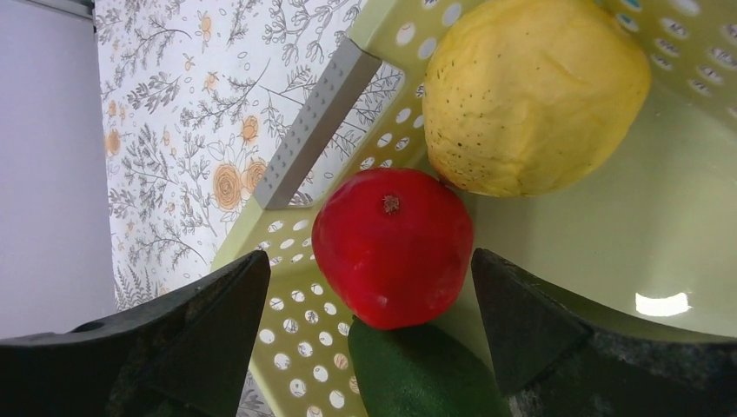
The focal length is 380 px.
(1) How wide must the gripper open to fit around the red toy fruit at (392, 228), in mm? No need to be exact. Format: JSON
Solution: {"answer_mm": 66}
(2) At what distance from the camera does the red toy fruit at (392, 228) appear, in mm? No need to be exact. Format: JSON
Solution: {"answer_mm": 144}
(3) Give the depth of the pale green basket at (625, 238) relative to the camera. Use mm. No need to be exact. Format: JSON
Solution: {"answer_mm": 156}
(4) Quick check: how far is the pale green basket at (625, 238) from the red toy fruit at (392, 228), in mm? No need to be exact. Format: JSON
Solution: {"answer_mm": 99}
